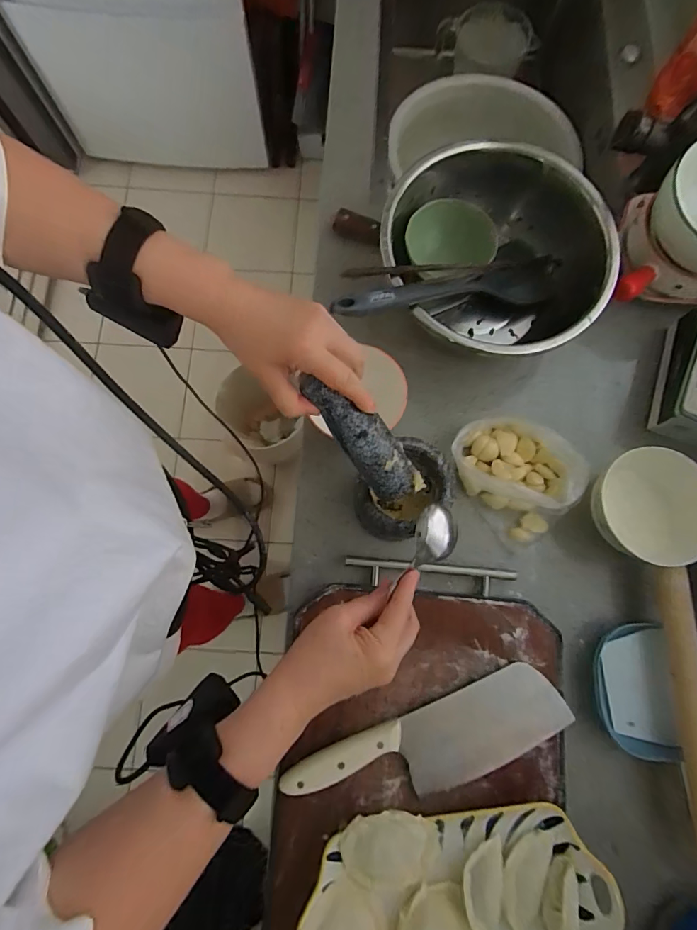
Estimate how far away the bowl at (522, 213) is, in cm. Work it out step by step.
Edges: (379, 249), (620, 249)
Physical size ~ 30.3 cm
Size in pixels = 620 - 379 = 241 px
Focal length ~ 430 px
Depth = focal length * physical size / size in pixels = 430 * 30.3 / 241 = 54.1 cm
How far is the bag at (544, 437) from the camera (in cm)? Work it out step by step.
Edges: (452, 443), (586, 488)
Physical size ~ 16.8 cm
Size in pixels = sqrt((586 - 452)**2 + (488 - 443)**2) = 141 px
Depth = focal length * physical size / size in pixels = 430 * 16.8 / 141 = 51.2 cm
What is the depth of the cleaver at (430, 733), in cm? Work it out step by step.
Edges: (285, 794), (546, 678)
Physical size ~ 29.1 cm
Size in pixels = sqrt((546 - 285)**2 + (794 - 678)**2) = 286 px
Depth = focal length * physical size / size in pixels = 430 * 29.1 / 286 = 43.8 cm
